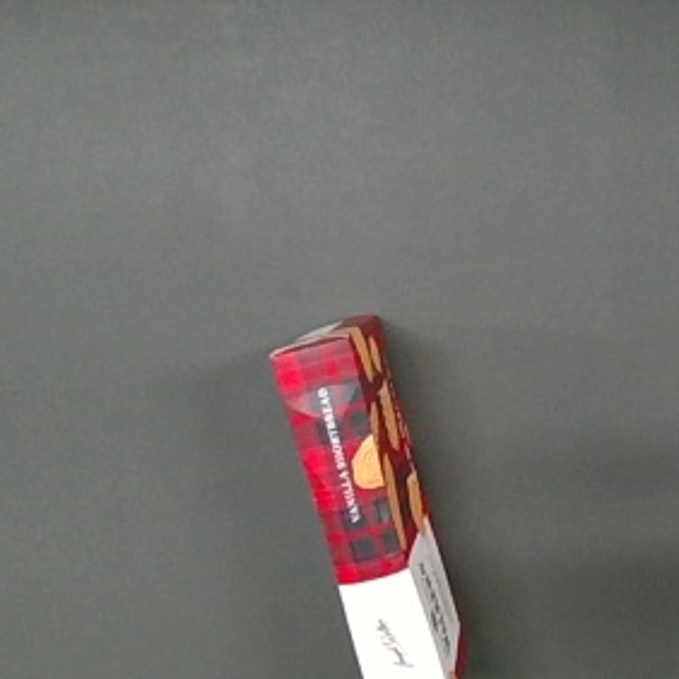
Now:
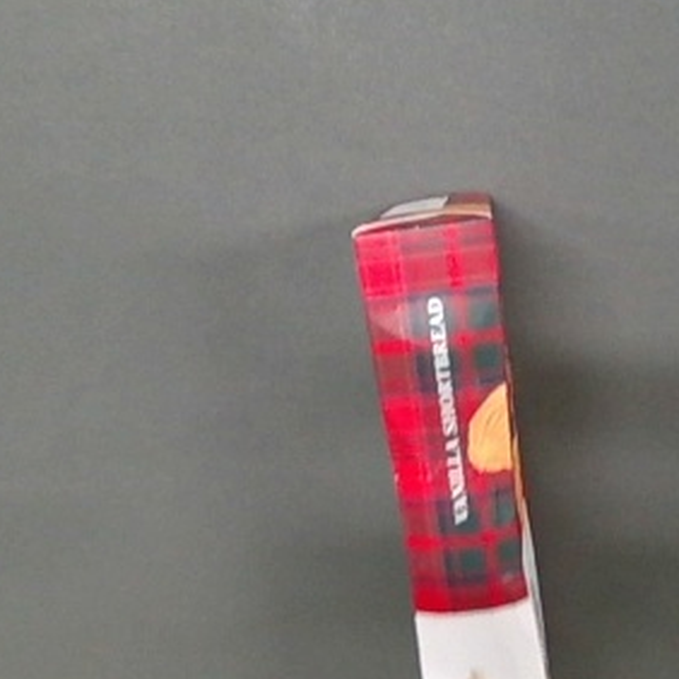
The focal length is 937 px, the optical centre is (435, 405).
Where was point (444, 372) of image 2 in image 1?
[333, 431]
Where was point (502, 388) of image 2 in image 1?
[370, 438]
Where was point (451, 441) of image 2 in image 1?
[343, 473]
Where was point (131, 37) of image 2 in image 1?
[135, 246]
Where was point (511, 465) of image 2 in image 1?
[384, 484]
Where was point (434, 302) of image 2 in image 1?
[322, 390]
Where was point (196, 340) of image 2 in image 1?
[195, 434]
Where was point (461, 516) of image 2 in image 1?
[355, 518]
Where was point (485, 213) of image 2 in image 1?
[357, 331]
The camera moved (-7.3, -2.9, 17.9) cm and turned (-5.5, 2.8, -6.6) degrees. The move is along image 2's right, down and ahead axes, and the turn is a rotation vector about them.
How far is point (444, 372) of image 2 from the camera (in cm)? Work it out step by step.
Same point in image 1: (333, 431)
Lens distortion: small
Corrected for the turn = (333, 431) rotated by (5.5, -2.8, 6.6) degrees = (289, 326)
Shift in x = 289 - 444 = -155 px
Pixels from centre = 289 - 435 = -146 px
Depth = (focal length × move right - pixels from centre × move ahead) / shift = (937 × (-7.3) - (-146) × 17.9) / (-155) = (-6840.1 - (-2613.4)) / (-155) = -4226.7 / (-155) = 27.3 cm
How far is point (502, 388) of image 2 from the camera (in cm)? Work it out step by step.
Same point in image 1: (370, 438)
Lens distortion: small
Corrected for the turn = (370, 438) rotated by (5.5, -2.8, 6.6) degrees = (326, 338)
Shift in x = 326 - 502 = -176 px
Pixels from centre = 326 - 435 = -109 px
Depth = (focal length × move right - pixels from centre × move ahead) / shift = (937 × (-7.3) - (-109) × 17.9) / (-176) = (-6840.1 - (-1951.1)) / (-176) = -4889 / (-176) = 27.8 cm
